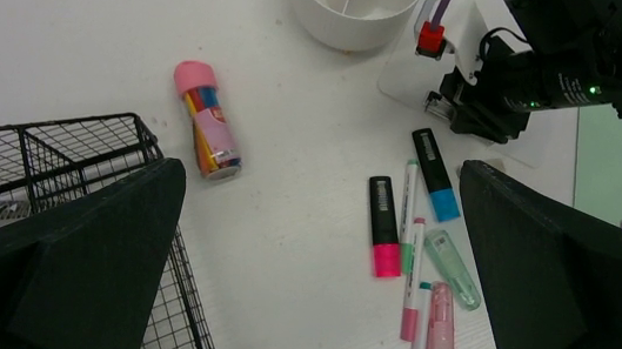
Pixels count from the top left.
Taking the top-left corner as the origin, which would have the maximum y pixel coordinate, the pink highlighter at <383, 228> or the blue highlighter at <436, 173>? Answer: The pink highlighter
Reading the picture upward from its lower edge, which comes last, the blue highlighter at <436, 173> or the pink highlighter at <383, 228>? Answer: The blue highlighter
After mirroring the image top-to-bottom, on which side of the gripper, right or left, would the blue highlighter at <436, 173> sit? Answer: Right
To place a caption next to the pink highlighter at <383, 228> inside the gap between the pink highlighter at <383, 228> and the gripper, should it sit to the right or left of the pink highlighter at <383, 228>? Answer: Left
